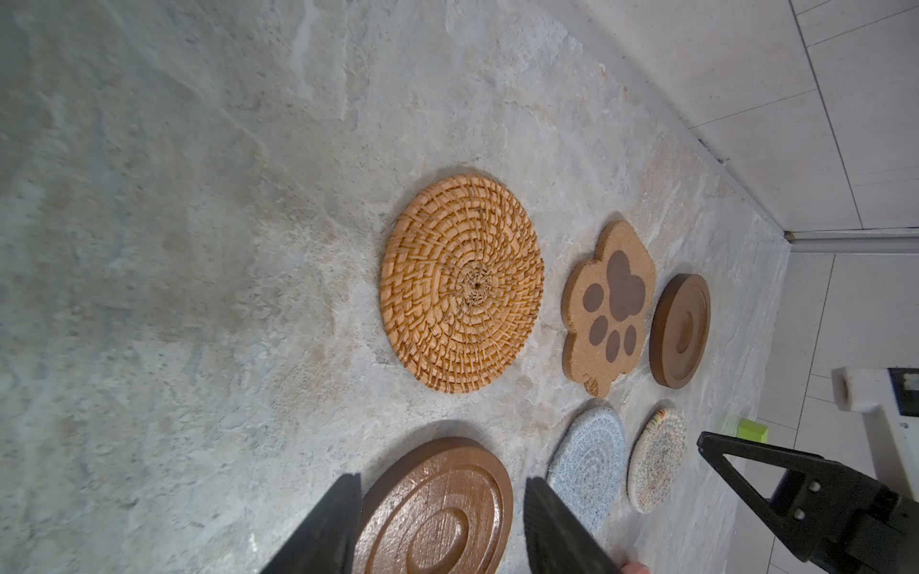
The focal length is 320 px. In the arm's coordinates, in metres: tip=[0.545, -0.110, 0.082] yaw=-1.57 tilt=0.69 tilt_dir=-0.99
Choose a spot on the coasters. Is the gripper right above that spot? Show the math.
Coasters: at (462, 283)
Spot straight below the gripper: (357, 408)
Gap right in the picture ≈ 0.055 m
Gap up in the picture ≈ 0.053 m
Picture right, in the arm's axes = (cos(yaw), sin(yaw)) = (cos(-1.57), sin(-1.57)) = (0.001, -1.000)
Picture up, in the arm's axes = (-sin(yaw), cos(yaw)) = (1.000, 0.001)
Move = gap right × picture right + gap up × picture up = 0.055 × (0.001, -1.000) + 0.053 × (1.000, 0.001) = (0.053, -0.055) m
Target = tip + move = (0.545, -0.110) + (0.053, -0.055) = (0.598, -0.165) m
Length of the move = √(0.053² + (-0.055)²) = 0.076 m
Lined up (within 0.02 m)? 0.076 ≥ 0.02, so no
